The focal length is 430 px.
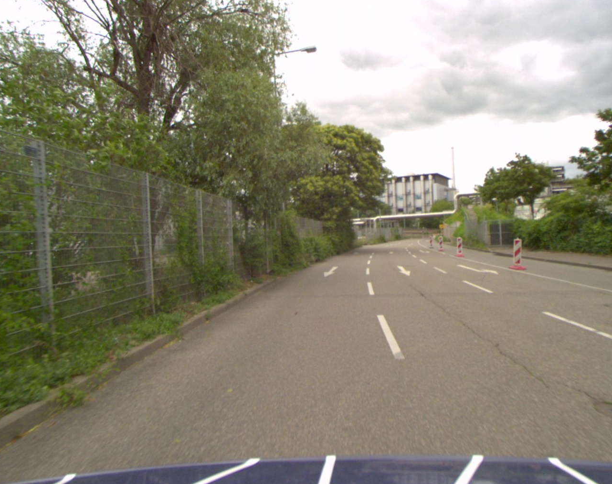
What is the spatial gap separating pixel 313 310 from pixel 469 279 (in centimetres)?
653

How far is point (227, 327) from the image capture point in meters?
8.35

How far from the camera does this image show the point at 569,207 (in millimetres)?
26494

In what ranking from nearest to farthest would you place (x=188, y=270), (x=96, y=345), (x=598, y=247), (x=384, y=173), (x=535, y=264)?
(x=96, y=345) < (x=188, y=270) < (x=535, y=264) < (x=598, y=247) < (x=384, y=173)

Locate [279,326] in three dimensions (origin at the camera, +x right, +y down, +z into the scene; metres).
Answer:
(-0.46, 1.57, 8.14)

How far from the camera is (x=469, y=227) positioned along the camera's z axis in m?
44.5

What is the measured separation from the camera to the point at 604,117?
2065cm

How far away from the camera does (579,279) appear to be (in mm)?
13017

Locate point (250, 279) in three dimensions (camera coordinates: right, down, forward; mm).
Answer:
(-1768, 1204, 14303)

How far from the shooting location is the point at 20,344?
4561 millimetres

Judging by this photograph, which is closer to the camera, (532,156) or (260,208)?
(260,208)

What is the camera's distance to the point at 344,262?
74.7ft

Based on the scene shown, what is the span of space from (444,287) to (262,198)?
610 cm

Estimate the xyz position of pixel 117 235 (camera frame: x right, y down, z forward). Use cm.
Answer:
(-333, -11, 795)

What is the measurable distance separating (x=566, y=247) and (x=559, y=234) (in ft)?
4.58

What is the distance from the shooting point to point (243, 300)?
1097 centimetres

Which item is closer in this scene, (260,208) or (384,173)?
(260,208)

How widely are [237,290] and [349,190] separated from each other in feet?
94.4

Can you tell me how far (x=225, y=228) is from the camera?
39.1 ft

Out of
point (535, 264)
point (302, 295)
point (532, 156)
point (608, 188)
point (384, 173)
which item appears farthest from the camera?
point (384, 173)

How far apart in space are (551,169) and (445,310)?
104ft

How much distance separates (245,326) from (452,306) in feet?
14.0

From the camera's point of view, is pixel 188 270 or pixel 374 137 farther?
pixel 374 137
